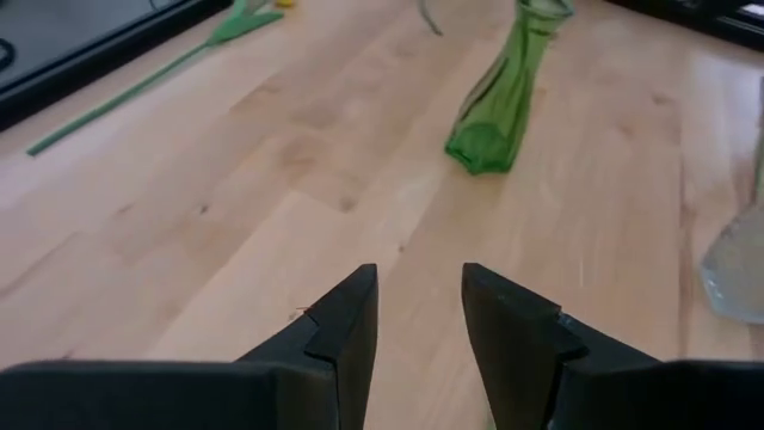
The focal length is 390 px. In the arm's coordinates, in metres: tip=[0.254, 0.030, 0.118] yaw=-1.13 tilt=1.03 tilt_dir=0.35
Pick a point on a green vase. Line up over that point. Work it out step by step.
Green vase: pixel (492, 123)
Going straight down, the gripper lands at: (368, 400)
Gap right in the picture ≈ 0.083 m
Gap up in the picture ≈ 0.185 m
Picture right, in the arm's axes = (cos(yaw), sin(yaw)) = (cos(-1.13), sin(-1.13)) = (0.427, -0.904)
Picture up, in the arm's axes = (-sin(yaw), cos(yaw)) = (0.904, 0.427)
Move = gap right * picture right + gap up * picture up = 0.083 * (0.427, -0.904) + 0.185 * (0.904, 0.427) = (0.203, 0.004) m
Target = tip + move = (0.254, 0.030) + (0.203, 0.004) = (0.457, 0.034) m
Length of the move = sqrt(0.203^2 + 0.004^2) = 0.203 m
Lined up before moving (within 0.02 m)? 0.203 >= 0.02, so no
